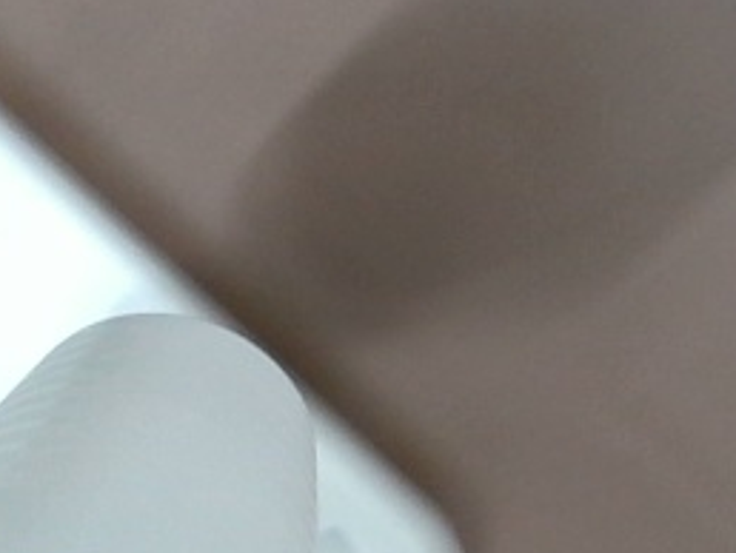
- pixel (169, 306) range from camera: 26.7 centimeters
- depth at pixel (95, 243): 26.3 centimeters
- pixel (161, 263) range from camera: 26.9 centimeters
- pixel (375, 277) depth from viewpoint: 26.6 centimeters
